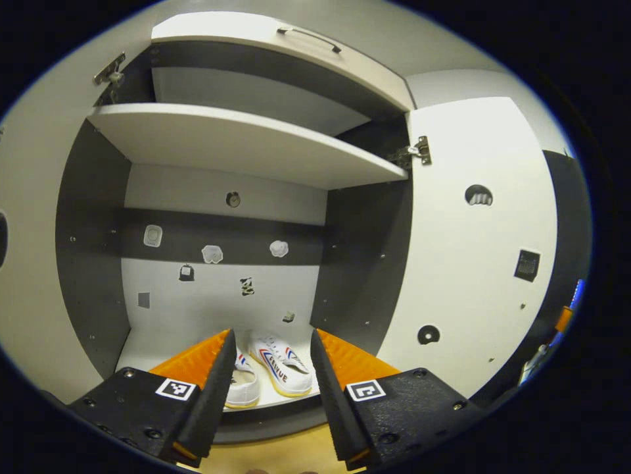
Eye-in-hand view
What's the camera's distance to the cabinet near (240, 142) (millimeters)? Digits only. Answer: 243
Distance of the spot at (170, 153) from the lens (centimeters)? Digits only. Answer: 26
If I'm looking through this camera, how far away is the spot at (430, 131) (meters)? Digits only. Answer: 0.29
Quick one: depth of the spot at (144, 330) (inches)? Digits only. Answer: 12
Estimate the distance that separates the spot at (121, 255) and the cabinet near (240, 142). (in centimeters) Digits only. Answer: 35
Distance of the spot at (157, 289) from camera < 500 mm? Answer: Yes
